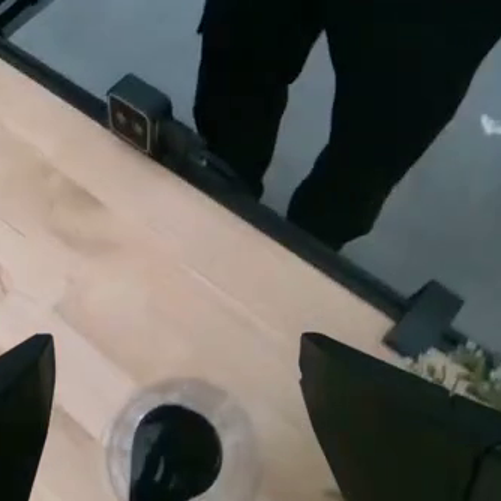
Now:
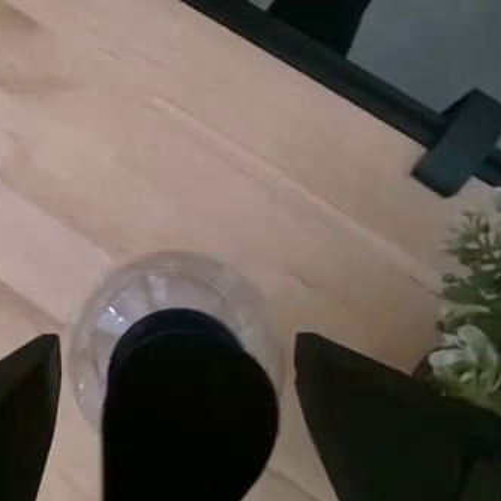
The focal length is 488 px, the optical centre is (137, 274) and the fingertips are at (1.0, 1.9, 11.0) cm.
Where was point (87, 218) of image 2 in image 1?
[119, 349]
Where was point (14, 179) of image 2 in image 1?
[67, 314]
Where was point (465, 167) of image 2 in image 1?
[426, 339]
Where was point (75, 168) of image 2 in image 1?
[115, 310]
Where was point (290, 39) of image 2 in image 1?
[295, 235]
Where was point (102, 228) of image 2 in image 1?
[130, 358]
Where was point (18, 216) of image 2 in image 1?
[66, 343]
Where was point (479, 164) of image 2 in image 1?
[437, 338]
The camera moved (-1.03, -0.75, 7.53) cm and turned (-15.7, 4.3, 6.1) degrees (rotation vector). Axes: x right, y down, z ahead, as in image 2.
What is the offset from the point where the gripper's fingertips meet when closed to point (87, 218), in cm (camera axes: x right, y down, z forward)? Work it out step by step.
Same point in image 1: (119, 349)
Lens distortion: small
With the camera's turn undone = (119, 349) rotated by (15.7, -4.3, -6.1) degrees = (83, 218)
Shift in x = 83 − 87 = -4 px, too small to triangulate
Depth by eye ≈ 27.8 cm
Right of the camera = (x − centre x) × depth / focal length = (87 − 137) × 27.8 / 488 = -2.8 cm
Down from the camera = (y − centre y) × depth / focal length = (218 − 274) × 27.8 / 488 = -3.2 cm
From the fingertips = (right, down, depth) − fingertips = (-2.8, -3.2, 27.8) − (1.0, 1.9, 11.0) = (-3.8, -5.1, 16.8) cm
Between the fingers? no
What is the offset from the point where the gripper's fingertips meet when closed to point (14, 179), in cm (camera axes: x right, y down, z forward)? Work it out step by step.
Same point in image 1: (67, 314)
Lens distortion: small, but there's too little parallax to triangulate reliably
Depth by eye ≈ 28.3 cm
Right of the camera = (x − centre x) × depth / focal length = (14 − 137) × 28.3 / 488 = -7.1 cm
Down from the camera = (y − centre y) × depth / focal length = (179 − 274) × 28.3 / 488 = -5.5 cm
From the fingertips = (right, down, depth) − fingertips = (-7.1, -5.5, 28.3) − (1.0, 1.9, 11.0) = (-8.1, -7.4, 17.3) cm
Between the fingers? no
